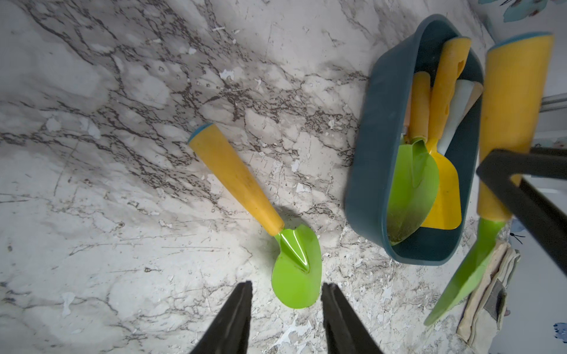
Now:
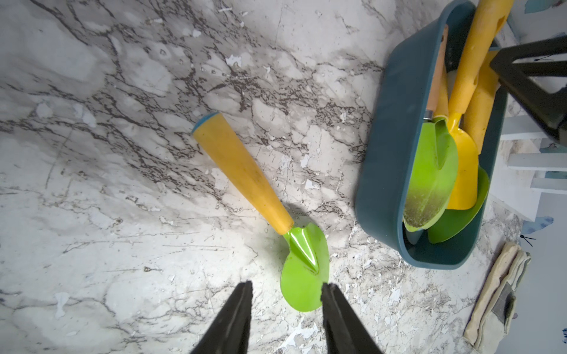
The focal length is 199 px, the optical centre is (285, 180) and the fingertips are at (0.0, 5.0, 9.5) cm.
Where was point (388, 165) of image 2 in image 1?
[373, 168]
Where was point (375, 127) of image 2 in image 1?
[361, 132]
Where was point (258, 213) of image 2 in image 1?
[251, 215]
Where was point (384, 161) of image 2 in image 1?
[370, 166]
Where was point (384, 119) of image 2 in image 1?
[369, 125]
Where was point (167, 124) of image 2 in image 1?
[166, 134]
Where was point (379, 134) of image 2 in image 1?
[365, 140]
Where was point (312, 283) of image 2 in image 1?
[304, 282]
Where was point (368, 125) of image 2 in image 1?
[356, 131]
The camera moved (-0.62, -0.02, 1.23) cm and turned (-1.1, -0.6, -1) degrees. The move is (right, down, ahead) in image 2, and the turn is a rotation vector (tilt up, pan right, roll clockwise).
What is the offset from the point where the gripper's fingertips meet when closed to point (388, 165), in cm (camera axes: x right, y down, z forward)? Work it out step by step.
In image 1: (373, 168)
Lens distortion: small
Corrected for the turn = (373, 168) rotated by (1.1, 0.6, 1) degrees = (376, 166)
Shift in x = 376 - 388 = -12 px
Pixels from centre = 376 - 285 = 91 px
Depth = (focal length · move right - pixels from centre · move ahead) / shift = (199 · (-0.62) - 91 · 1.23) / (-12) = (-123.38 - 111.93) / (-12) = -235.31 / (-12) = 19.6 cm
Right of the camera = (x - centre x) · depth / focal length = (388 - 285) · 19.6 / 199 = 10.1 cm
Down from the camera = (y - centre y) · depth / focal length = (165 - 180) · 19.6 / 199 = -1.5 cm
Offset = (right, down, depth) - fingertips = (10.1, -1.5, 19.6) - (0.0, 5.0, 9.5) = (10.1, -6.5, 10.1) cm
Would closing now pinch that exact spot? no
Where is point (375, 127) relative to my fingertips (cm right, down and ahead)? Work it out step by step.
In image 1: (361, 132)
Lens distortion: small
Corrected for the turn = (361, 132) rotated by (1.1, 0.6, 1) degrees = (365, 129)
Shift in x = 365 - 375 = -10 px
Pixels from centre = 365 - 285 = 80 px
Depth = (focal length · move right - pixels from centre · move ahead) / shift = (199 · (-0.62) - 80 · 1.23) / (-10) = (-123.38 - 98.4) / (-10) = -221.78 / (-10) = 22.2 cm
Right of the camera ≈ 10.0 cm
Down from the camera ≈ -5.6 cm
Offset = (right, down, depth) - fingertips = (10.0, -5.6, 22.2) - (0.0, 5.0, 9.5) = (10.0, -10.6, 12.7) cm
Would closing now pinch that exact spot? no
